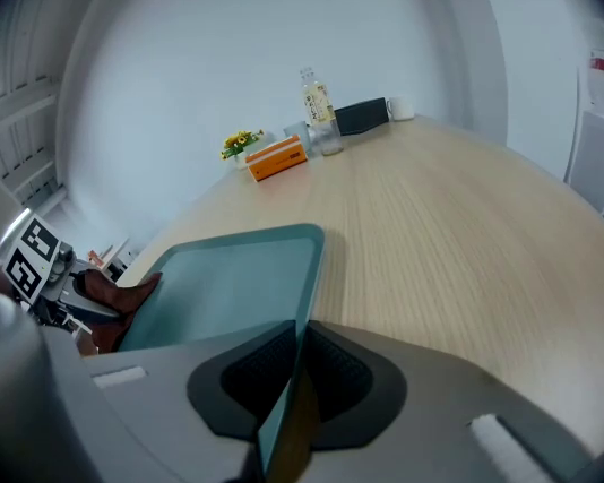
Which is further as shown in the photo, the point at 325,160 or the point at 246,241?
the point at 325,160

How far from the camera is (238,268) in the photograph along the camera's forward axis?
0.185 metres

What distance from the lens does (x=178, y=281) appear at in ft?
0.702

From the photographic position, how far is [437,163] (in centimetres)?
20.9

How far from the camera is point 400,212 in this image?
165mm

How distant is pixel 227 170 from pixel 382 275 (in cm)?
109.7

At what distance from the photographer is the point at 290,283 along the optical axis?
0.152 meters

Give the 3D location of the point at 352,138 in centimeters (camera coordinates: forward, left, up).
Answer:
(49.0, -16.2, 33.4)

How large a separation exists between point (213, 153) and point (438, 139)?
3.573 feet

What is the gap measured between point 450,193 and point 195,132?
120.6cm

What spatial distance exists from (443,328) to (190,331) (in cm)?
21.4

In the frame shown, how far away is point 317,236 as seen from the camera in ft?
0.578

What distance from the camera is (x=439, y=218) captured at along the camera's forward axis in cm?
13.7

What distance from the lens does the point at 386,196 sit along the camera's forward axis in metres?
0.194

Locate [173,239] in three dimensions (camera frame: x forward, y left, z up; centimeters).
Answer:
(39.0, 33.8, 0.5)

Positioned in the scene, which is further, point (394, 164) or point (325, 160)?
point (325, 160)

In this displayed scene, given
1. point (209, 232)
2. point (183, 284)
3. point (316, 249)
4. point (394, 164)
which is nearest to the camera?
point (316, 249)

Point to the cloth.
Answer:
[113, 292]
